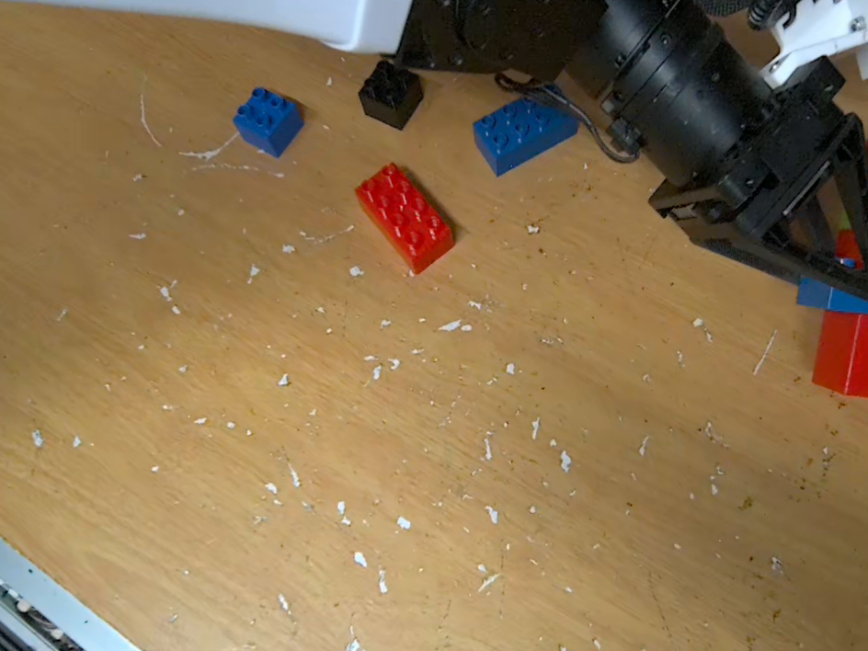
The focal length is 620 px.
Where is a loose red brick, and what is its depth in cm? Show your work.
Location: (405, 216)
Edge pixels: (374, 176), (439, 259)
Apparent size = √((439 − 374)² + (259 − 176)²) = 105 px
Real size ≈ 6.7 cm
Distance from the camera = focal length × real size ÷ apparent size = 620 × 6.7 ÷ 105 = 39.6 cm
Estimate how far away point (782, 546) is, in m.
0.327
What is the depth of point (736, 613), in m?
0.318
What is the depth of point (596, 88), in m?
0.288
